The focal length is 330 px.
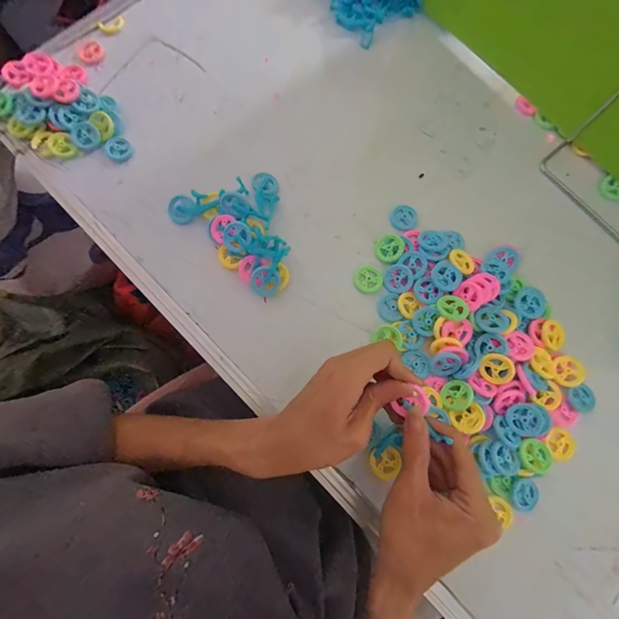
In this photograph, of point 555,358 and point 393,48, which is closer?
point 555,358

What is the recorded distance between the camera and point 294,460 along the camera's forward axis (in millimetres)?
231

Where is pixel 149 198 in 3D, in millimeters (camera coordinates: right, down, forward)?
(-178, -123, 364)

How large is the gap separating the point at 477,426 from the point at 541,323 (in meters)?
0.12

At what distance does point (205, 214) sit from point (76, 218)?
0.14 metres

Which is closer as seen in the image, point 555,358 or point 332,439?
point 332,439

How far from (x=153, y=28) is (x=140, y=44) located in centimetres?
3.4

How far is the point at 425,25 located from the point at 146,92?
35.4 centimetres

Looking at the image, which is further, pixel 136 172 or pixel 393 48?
pixel 393 48

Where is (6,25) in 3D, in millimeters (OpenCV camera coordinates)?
(-625, -585, 675)

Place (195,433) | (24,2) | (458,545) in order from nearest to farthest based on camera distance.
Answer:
(458,545), (195,433), (24,2)

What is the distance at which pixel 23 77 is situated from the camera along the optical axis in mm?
382

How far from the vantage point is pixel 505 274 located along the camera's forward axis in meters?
0.34

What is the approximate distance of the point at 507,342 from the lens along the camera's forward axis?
307 millimetres

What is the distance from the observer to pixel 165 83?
0.39 m

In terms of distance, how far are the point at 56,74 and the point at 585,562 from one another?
0.74 meters

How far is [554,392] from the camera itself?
316 millimetres

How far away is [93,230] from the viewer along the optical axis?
359 millimetres

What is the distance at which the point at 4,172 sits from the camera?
39.1cm

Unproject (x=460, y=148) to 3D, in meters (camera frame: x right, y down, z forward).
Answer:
(0.176, -0.187, 0.382)

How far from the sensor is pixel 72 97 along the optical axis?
364 mm

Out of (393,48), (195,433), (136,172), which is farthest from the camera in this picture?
(393,48)

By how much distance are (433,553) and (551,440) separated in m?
0.18
